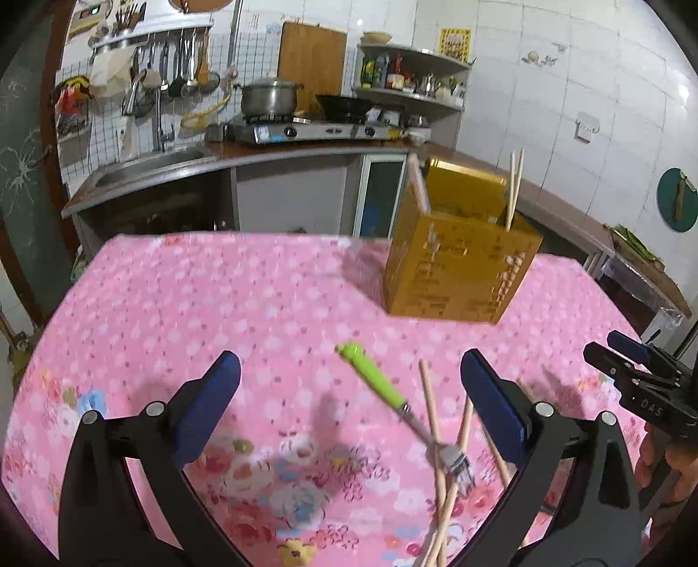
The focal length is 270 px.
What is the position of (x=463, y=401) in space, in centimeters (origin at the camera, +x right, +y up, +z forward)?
(10.9, -11.7, 22.1)

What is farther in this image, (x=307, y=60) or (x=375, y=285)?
(x=307, y=60)

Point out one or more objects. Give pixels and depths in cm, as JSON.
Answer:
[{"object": "green handle", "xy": [378, 375], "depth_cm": 22.7}, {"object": "pink flowered tablecloth", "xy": [218, 305], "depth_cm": 27.5}, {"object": "perforated yellow utensil holder", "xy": [458, 271], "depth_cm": 26.5}, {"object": "pot", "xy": [271, 98], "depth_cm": 87.9}, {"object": "sink", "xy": [148, 168], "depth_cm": 70.2}]

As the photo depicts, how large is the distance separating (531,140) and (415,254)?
5.255 ft

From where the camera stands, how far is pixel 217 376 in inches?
3.40

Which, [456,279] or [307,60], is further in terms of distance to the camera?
[307,60]

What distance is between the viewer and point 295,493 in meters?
0.143

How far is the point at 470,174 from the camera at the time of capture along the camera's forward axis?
0.274 metres

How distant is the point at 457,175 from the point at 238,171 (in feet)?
2.687

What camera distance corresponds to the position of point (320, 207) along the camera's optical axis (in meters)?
1.233

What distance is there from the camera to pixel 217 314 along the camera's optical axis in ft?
0.870

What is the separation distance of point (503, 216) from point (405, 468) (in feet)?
0.998

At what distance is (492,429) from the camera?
7.4cm

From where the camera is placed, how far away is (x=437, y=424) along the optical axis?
0.653 feet

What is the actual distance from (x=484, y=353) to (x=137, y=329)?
389 millimetres

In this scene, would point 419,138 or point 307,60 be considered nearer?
point 307,60

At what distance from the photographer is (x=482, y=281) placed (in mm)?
273

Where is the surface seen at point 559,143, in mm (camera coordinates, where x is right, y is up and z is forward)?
(1214, 774, 1047)
